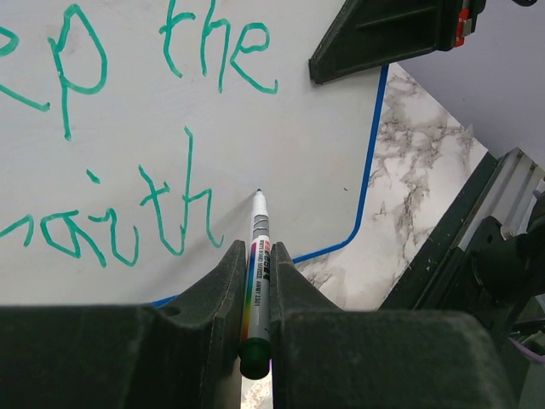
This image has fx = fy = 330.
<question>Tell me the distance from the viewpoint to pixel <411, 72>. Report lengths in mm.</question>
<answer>It's 600 mm away.</answer>
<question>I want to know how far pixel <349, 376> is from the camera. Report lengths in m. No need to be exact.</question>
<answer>Somewhere near 0.03 m.</answer>
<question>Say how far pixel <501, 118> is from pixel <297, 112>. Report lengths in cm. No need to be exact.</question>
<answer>Roughly 52 cm.</answer>
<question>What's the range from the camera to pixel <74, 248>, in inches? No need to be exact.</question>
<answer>About 7 in.</answer>
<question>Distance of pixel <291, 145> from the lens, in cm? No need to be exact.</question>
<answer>It's about 22 cm away.</answer>
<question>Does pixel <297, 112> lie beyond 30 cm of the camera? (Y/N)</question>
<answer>N</answer>
